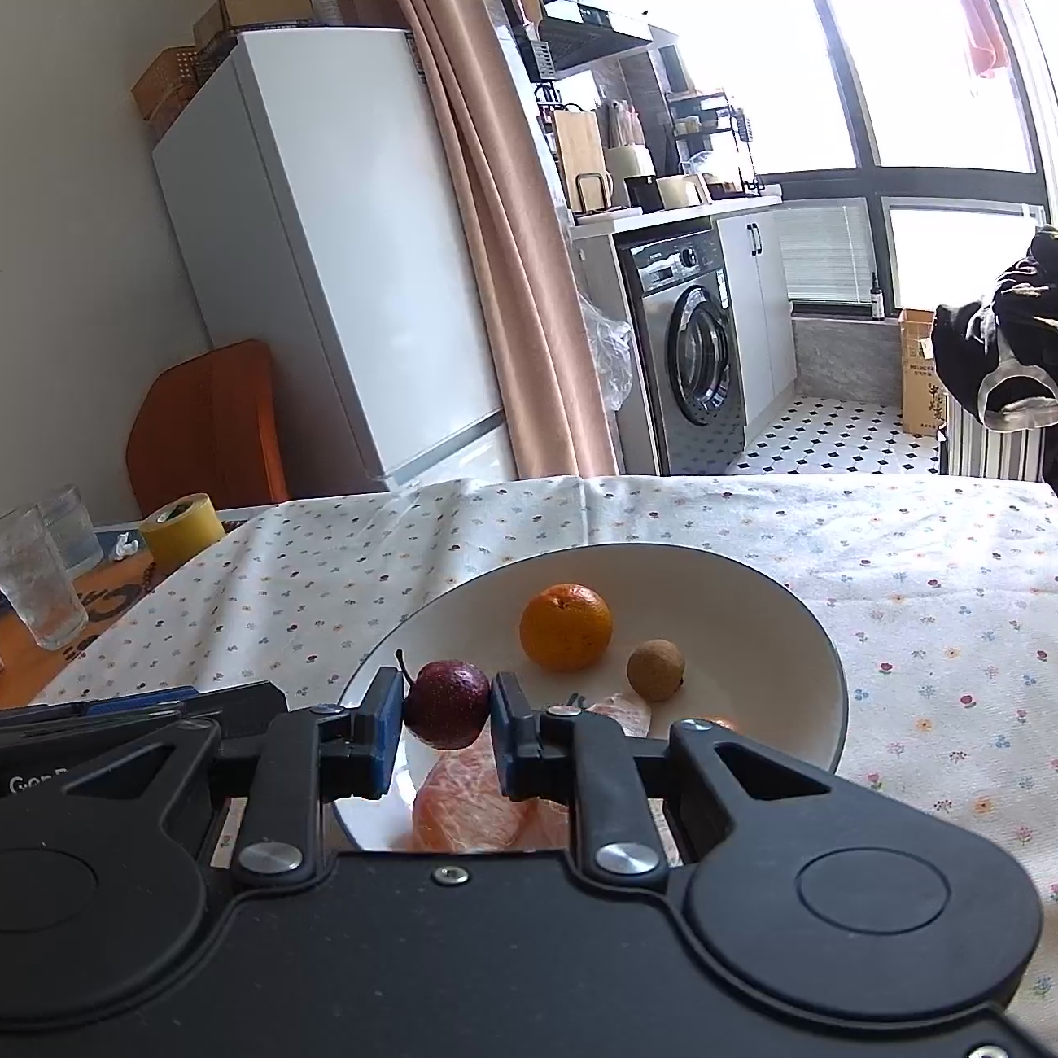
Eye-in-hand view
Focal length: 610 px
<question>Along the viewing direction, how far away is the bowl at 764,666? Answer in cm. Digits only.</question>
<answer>22.0</answer>
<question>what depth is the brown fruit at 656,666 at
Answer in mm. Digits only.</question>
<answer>235</answer>
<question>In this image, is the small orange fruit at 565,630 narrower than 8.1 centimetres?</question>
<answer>Yes</answer>
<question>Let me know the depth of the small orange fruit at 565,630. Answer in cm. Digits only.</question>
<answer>26.4</answer>
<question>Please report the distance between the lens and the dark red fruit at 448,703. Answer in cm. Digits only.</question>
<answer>12.7</answer>
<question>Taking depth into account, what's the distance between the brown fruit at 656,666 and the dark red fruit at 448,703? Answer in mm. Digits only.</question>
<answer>139</answer>
